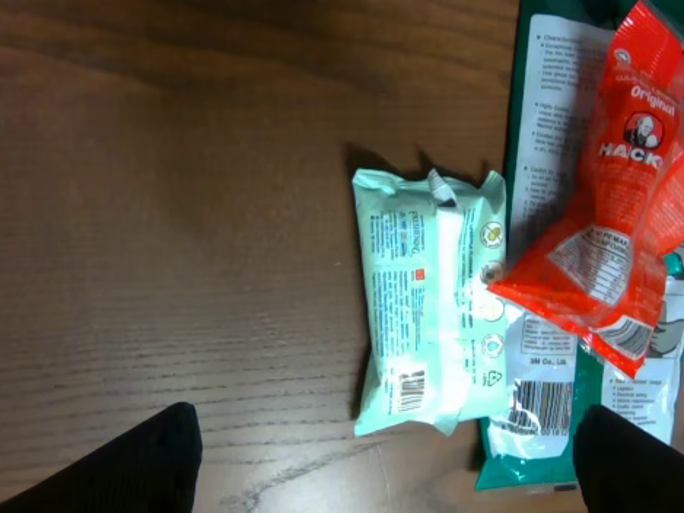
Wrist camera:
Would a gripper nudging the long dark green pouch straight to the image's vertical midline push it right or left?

left

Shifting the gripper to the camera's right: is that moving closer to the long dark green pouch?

yes

